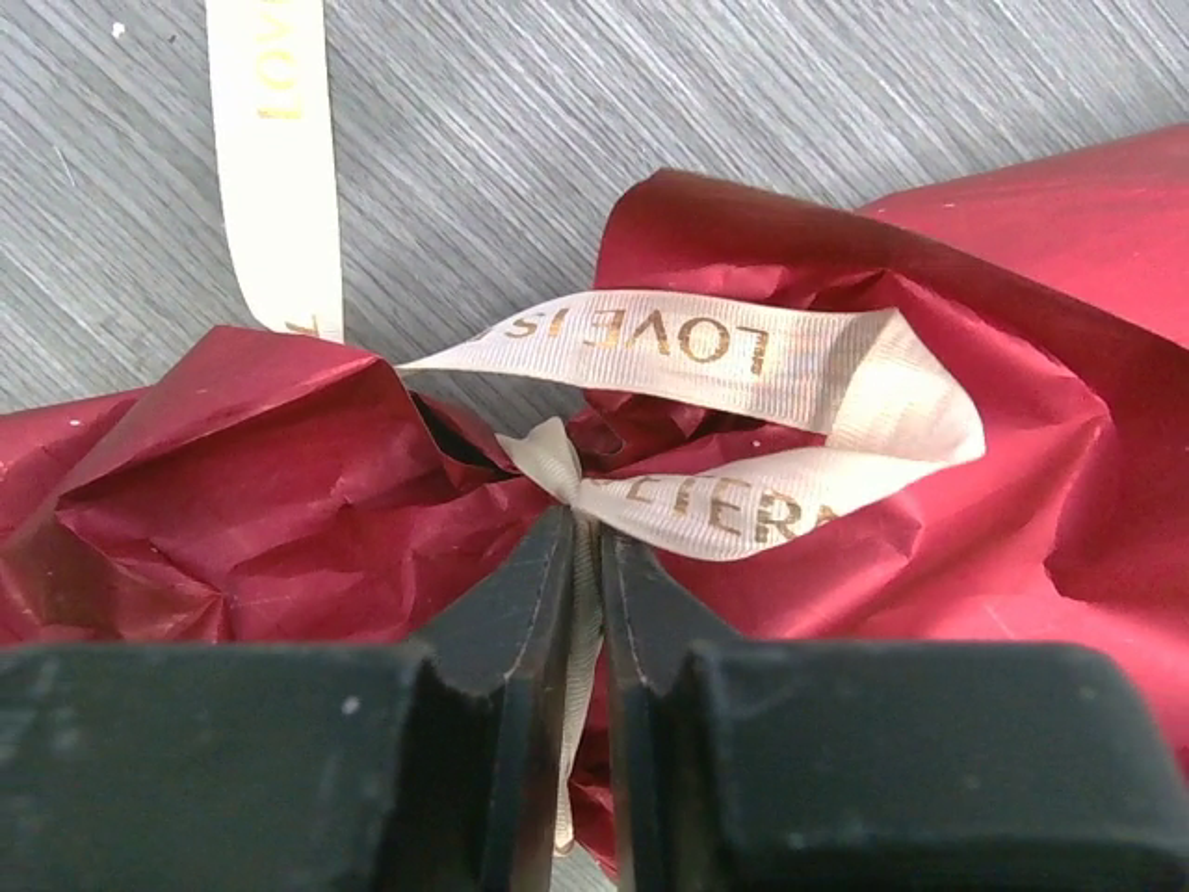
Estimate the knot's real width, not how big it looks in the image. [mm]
11 millimetres

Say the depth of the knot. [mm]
141 millimetres

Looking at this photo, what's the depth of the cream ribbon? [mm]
127 millimetres

